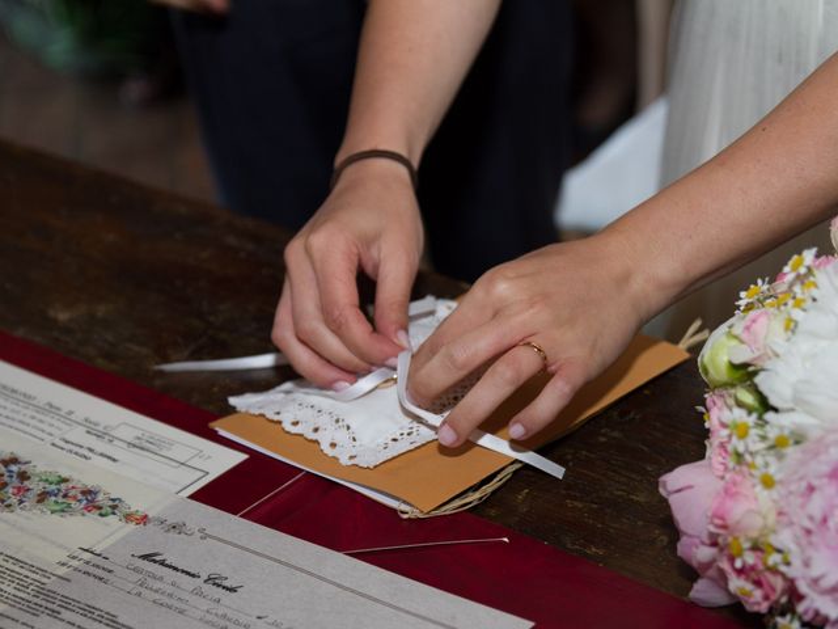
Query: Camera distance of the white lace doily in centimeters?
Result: 118.8
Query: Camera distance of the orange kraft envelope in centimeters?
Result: 114.3
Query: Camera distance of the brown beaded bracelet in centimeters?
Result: 130.9
